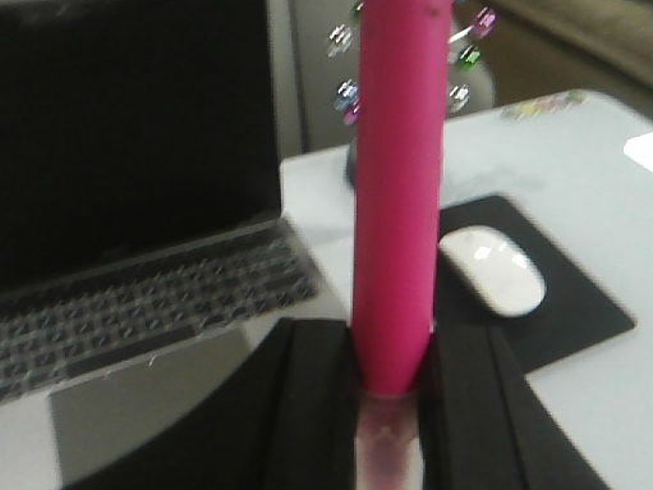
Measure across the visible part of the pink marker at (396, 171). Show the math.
Actual span ≈ 1.3 cm
Edges: (357, 170), (440, 173)
Apparent span = √((440 − 357)² + (173 − 170)²) = 83 px
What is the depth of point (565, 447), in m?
0.082
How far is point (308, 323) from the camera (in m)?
0.114
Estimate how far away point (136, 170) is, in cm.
52.6
